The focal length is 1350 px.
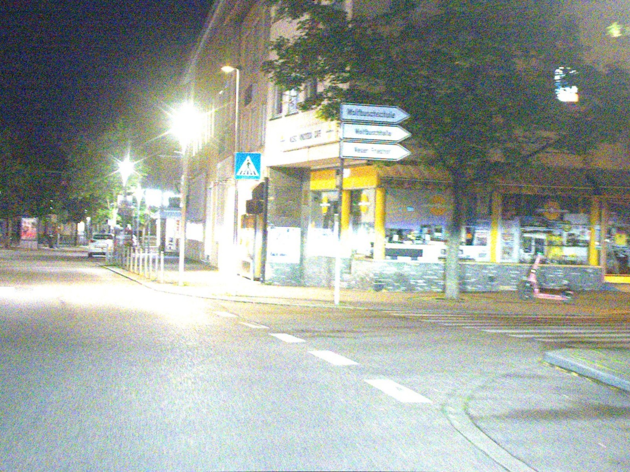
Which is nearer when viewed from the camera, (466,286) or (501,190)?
(466,286)

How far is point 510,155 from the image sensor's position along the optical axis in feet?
106

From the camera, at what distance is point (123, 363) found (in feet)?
45.9

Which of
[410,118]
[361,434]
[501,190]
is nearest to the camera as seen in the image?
[361,434]

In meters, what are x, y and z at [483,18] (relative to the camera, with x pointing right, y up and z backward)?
(3.50, 4.50, -28.08)

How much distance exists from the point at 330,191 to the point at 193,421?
93.7ft

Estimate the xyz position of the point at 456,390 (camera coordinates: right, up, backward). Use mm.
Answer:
(1222, -1327, -11675)

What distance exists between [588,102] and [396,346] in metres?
16.4

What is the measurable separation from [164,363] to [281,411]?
3.59 metres

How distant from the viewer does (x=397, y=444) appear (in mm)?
8989

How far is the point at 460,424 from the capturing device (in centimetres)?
974

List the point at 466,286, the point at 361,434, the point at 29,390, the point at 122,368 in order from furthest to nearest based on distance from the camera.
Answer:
the point at 466,286 → the point at 122,368 → the point at 29,390 → the point at 361,434

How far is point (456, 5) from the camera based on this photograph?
29.3 meters

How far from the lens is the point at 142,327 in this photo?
1947cm

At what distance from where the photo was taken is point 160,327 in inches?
766

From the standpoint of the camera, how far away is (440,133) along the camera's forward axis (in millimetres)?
27347

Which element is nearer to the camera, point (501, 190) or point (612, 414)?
point (612, 414)

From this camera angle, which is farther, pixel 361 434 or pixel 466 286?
pixel 466 286

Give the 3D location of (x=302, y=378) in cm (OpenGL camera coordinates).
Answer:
(-12, -134, -1277)

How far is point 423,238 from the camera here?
34638 mm

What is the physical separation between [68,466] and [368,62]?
2145 cm

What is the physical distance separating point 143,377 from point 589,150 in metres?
17.5

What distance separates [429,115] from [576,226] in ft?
26.7
